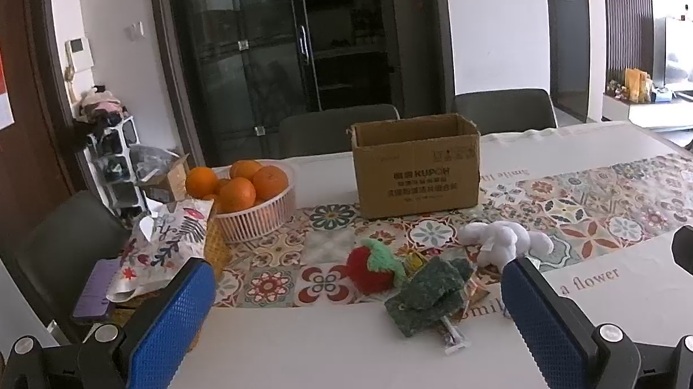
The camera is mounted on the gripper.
**Question:** Pretend the robot grabs the red knitted strawberry at (374, 268) and brings it to the white plush toy at (503, 241). Does the gripper carry it left or right in the frame?
**Answer:** right

**Question:** Picture-wise, does getting the open cardboard box at (416, 165) to the white plush toy at (503, 241) require moving it down or up?
**Answer:** down

**Question:** As seen in the frame, should the dark green knitted cloth at (431, 296) be carried up or down to reach the open cardboard box at (416, 165)?
**Answer:** up

**Question:** width of the open cardboard box at (416, 165) less than 0.09 m? Answer yes or no.
**Answer:** no

**Question:** Image-space vertical direction needed to move the red knitted strawberry at (374, 268) onto the open cardboard box at (416, 165): up or down?
**Answer:** up

**Question:** Answer farther or closer: relative to the camera, which way must the dark green knitted cloth at (431, 296) move to reach the open cardboard box at (416, 165)?
**Answer:** farther

